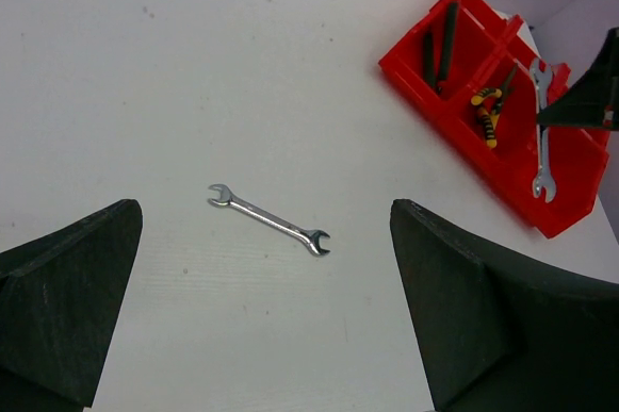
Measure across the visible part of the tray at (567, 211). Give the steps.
Actual size ≈ 36.3 cm
Opposite edges: (424, 18), (594, 198)
Apparent size = sqrt((594 - 424)^2 + (198 - 18)^2) = 248 px
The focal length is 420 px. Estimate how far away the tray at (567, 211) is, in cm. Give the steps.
Depth = focal length * actual size / apparent size = 420 * 36.3 / 248 = 61.5 cm
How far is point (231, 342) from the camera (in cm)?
37.9
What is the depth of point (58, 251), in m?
0.10
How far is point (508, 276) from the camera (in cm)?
7.6
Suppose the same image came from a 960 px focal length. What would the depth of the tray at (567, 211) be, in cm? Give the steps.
Depth = focal length * actual size / apparent size = 960 * 36.3 / 248 = 140.5 cm
